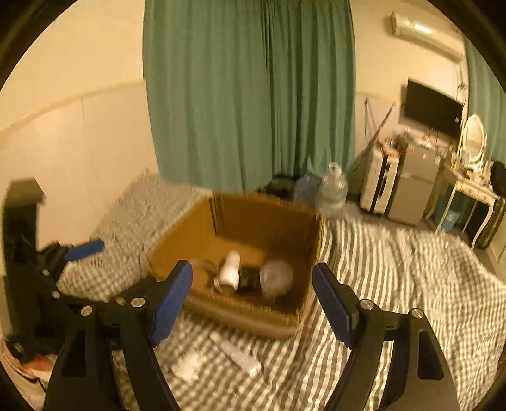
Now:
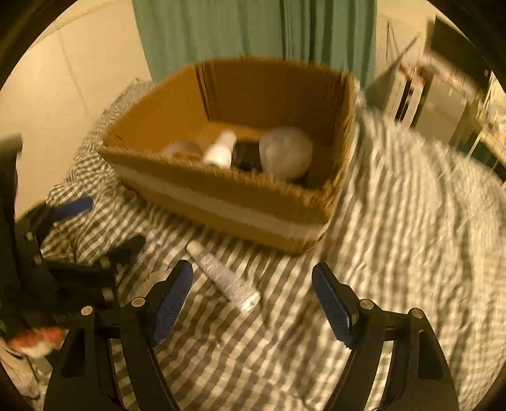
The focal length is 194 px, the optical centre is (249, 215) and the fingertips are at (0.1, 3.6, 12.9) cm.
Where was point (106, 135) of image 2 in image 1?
[151, 257]
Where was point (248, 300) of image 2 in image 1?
[254, 368]
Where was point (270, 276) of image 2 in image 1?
[268, 353]
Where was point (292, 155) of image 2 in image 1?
[279, 281]
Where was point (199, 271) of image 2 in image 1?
[219, 350]
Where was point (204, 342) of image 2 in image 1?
[225, 394]
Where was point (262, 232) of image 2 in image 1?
[263, 330]
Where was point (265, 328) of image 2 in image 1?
[266, 384]
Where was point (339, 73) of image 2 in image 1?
[314, 213]
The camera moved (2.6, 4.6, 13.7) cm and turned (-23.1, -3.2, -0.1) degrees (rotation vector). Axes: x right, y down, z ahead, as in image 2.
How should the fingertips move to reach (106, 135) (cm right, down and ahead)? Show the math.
Same point in image 1: (151, 257)
Lens distortion: too large to triangulate
Depth ≈ 18.4 cm
Right of the camera ≈ -18.4 cm
Down from the camera ≈ -10.3 cm
From the fingertips = (right, down, depth) − fingertips = (-18.4, -10.3, 18.4) − (0.1, 3.6, 12.9) = (-18.5, -13.9, 5.5) cm
If I closed now, would that point be between the fingertips? no
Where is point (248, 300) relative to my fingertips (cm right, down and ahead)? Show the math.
Same point in image 1: (254, 368)
Lens distortion: too large to triangulate
Depth ≈ 20.2 cm
Right of the camera ≈ -0.1 cm
Down from the camera ≈ 9.5 cm
From the fingertips = (right, down, depth) − fingertips = (-0.1, 9.5, 20.2) − (0.1, 3.6, 12.9) = (-0.2, 5.9, 7.3) cm
If I closed now, would that point be between the fingertips? no
